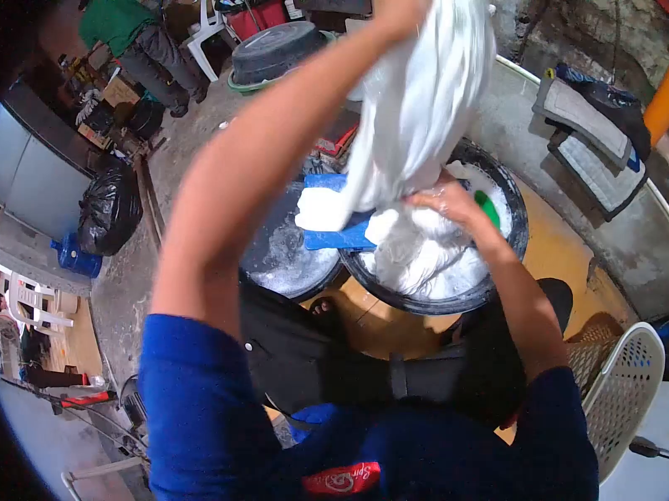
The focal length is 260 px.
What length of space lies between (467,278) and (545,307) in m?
0.41

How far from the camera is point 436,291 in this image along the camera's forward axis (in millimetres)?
649

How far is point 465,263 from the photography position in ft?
2.14

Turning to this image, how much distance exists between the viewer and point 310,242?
631 mm

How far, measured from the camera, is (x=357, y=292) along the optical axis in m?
0.83

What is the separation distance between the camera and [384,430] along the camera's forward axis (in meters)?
0.36

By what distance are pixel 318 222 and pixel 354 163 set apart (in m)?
0.22

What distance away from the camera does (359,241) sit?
62.0 centimetres

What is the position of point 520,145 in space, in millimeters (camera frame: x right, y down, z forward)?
(657, -386, 684)

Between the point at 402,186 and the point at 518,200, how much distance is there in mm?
474

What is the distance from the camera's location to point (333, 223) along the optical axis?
60.6 centimetres

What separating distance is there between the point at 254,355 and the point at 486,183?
75.3 cm

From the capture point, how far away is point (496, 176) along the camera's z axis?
0.62m

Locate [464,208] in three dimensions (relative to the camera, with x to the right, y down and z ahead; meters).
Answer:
(0.181, -0.060, 0.324)

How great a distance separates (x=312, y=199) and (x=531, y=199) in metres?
0.82

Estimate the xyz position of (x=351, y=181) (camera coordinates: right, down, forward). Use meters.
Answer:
(0.032, -0.134, 0.489)

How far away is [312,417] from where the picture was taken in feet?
1.33

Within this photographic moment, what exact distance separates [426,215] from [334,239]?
27.9 centimetres
